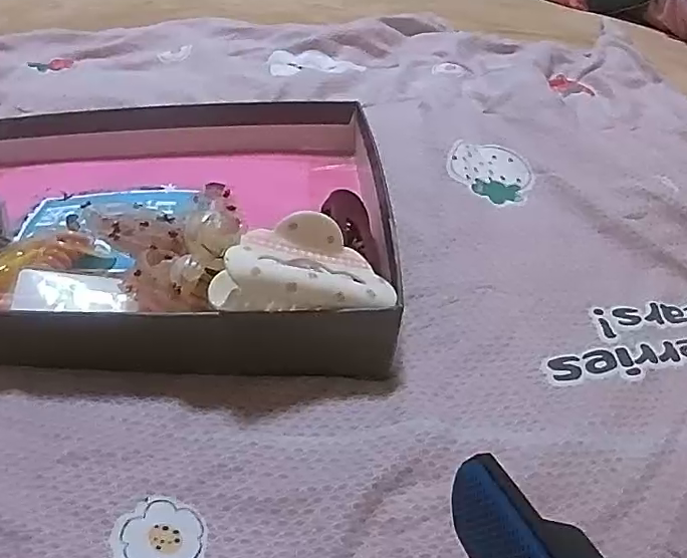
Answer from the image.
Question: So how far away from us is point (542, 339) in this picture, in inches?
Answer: 11.2in

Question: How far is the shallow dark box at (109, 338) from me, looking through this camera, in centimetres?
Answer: 25.1cm

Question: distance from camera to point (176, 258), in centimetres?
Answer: 28.7cm

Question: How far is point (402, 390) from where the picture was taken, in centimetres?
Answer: 26.2cm

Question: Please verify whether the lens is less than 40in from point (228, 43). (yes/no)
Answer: Yes

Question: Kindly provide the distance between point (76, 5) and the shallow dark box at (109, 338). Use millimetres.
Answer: 965mm

